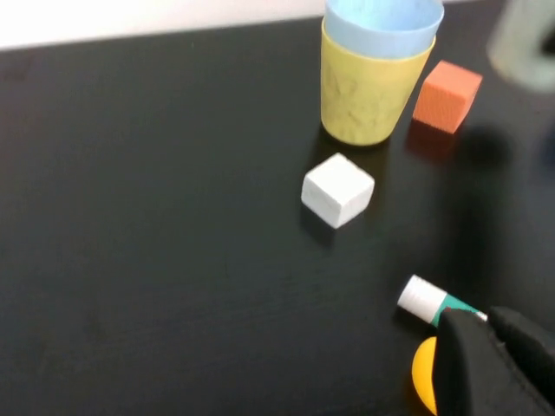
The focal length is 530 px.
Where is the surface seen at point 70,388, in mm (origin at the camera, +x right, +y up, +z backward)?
(-111, -93, -283)

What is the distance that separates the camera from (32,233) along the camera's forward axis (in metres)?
0.356

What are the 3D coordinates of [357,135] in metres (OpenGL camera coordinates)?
(0.064, 0.064, -0.432)

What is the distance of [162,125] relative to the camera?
17.62 inches

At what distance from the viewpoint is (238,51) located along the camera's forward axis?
21.34 inches

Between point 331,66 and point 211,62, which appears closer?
point 331,66

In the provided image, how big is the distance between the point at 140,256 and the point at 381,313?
0.160 m

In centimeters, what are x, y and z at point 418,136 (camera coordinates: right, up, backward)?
(12.1, 6.8, -46.2)

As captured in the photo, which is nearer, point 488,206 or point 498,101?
point 488,206

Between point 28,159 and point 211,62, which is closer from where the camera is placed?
point 28,159

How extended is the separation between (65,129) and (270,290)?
0.749ft

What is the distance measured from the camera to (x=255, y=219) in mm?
379

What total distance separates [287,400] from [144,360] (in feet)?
0.272

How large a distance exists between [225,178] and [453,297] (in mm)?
187

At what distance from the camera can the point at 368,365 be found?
0.305 metres

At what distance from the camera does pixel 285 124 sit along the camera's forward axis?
1.514ft

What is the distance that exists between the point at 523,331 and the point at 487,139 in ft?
1.311

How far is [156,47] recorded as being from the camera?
536mm

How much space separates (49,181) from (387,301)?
0.841 ft

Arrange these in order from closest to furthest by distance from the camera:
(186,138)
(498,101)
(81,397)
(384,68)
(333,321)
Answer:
1. (81,397)
2. (333,321)
3. (384,68)
4. (186,138)
5. (498,101)

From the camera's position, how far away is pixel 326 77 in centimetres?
40.7

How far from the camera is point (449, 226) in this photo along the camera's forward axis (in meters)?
0.388

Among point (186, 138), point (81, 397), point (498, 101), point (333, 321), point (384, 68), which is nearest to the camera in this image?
point (81, 397)
